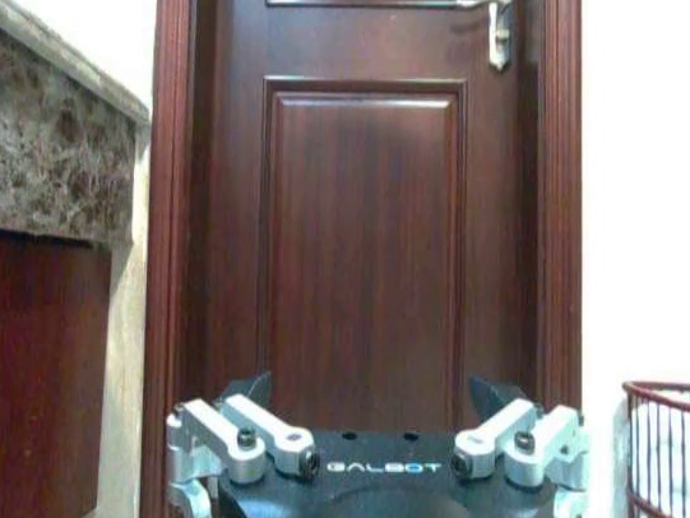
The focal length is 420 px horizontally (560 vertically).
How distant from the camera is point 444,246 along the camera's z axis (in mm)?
888

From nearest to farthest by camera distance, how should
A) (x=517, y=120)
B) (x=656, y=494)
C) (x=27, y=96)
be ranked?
(x=27, y=96) < (x=656, y=494) < (x=517, y=120)

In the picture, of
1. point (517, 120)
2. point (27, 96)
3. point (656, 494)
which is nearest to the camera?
point (27, 96)

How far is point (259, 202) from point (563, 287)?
24.44 inches

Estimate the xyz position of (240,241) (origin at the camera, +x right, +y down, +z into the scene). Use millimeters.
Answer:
(-227, -29, 903)

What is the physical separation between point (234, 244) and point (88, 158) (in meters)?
0.312

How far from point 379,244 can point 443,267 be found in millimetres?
141

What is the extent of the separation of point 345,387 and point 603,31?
2.435 ft

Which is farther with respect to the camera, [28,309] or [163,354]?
[163,354]

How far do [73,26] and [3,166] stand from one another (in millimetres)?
229

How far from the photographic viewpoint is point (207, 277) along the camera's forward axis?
89.0 centimetres

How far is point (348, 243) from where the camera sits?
0.897 meters

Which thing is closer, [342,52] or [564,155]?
[564,155]

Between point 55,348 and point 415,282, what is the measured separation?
2.148 feet

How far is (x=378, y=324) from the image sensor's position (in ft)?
2.922

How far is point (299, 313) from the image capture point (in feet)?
2.943

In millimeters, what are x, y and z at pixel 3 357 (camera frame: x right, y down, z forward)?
(-464, 101, 568)

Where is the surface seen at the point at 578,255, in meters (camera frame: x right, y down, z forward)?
(0.431, -0.005, 0.757)

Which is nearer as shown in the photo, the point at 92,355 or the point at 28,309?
the point at 28,309

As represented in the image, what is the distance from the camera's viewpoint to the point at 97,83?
62.9 centimetres

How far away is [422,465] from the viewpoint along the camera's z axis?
12.9cm

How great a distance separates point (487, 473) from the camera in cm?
12.7

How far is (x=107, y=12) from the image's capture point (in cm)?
73.2
